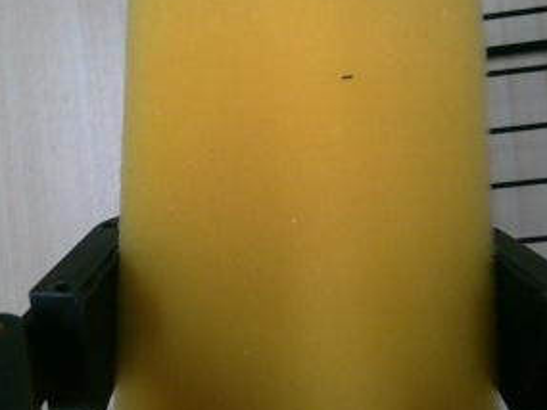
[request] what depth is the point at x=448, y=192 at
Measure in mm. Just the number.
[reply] 73
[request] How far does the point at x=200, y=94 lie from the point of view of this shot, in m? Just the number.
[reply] 0.069
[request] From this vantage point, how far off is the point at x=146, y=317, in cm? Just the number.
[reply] 7.3
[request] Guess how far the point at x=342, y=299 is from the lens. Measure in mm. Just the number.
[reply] 69
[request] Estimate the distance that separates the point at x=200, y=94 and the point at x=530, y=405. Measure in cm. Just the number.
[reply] 7.5
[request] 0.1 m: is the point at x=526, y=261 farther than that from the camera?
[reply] No
